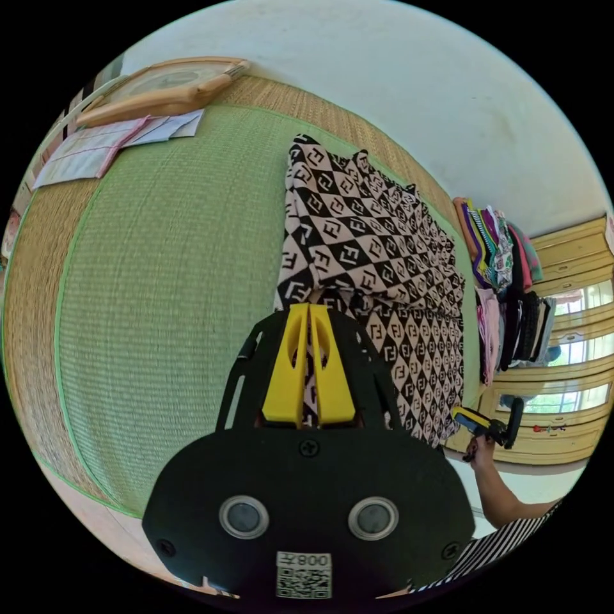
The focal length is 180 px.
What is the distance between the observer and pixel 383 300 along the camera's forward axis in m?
0.248

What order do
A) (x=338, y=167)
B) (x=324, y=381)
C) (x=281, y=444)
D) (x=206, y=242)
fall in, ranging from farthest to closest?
(x=338, y=167) → (x=206, y=242) → (x=324, y=381) → (x=281, y=444)

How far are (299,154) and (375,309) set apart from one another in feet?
0.803

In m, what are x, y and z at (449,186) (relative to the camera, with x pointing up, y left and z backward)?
(0.607, -0.672, -0.581)

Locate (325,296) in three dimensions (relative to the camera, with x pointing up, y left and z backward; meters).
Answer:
(0.019, -0.017, -0.214)

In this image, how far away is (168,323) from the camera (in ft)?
0.471

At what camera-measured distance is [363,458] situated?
0.043 m

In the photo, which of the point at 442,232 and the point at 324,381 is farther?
the point at 442,232

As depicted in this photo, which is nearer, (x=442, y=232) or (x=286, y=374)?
(x=286, y=374)

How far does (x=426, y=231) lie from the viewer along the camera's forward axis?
0.382m

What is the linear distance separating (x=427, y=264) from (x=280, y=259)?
29.8 cm

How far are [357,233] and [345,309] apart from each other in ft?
0.330

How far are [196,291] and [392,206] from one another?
1.231 ft

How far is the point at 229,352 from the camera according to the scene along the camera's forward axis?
0.553ft

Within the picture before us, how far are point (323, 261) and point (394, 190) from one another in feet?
0.992

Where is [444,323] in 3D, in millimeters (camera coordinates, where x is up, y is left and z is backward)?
(-26, -317, -360)

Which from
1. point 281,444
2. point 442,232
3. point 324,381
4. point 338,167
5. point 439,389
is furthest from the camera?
point 442,232

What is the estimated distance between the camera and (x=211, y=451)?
43 millimetres

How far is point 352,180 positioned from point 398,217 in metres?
0.126

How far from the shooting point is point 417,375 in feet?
0.932

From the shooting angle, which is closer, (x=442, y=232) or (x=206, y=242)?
(x=206, y=242)

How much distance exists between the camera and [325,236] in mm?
191

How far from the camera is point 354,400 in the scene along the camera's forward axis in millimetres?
67
